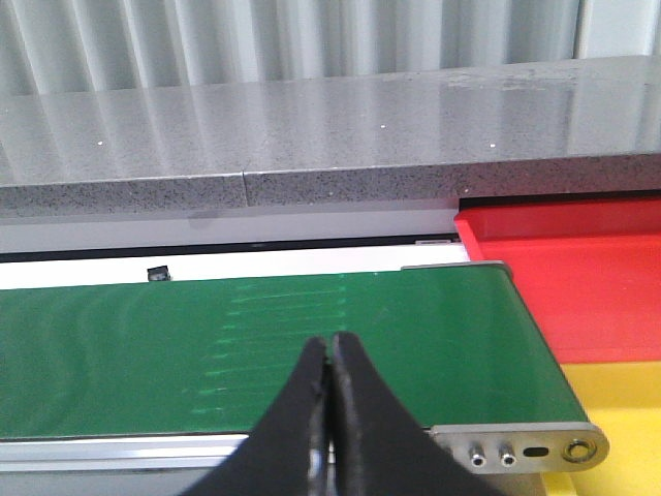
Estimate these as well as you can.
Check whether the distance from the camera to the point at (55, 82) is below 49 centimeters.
no
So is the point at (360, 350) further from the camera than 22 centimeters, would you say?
no
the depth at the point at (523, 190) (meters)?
0.511 meters from the camera.
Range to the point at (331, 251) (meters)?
Approximately 0.560 meters.
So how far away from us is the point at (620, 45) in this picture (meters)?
It's about 1.021 meters away.
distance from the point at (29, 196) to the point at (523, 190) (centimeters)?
They're about 51.2 centimeters apart.
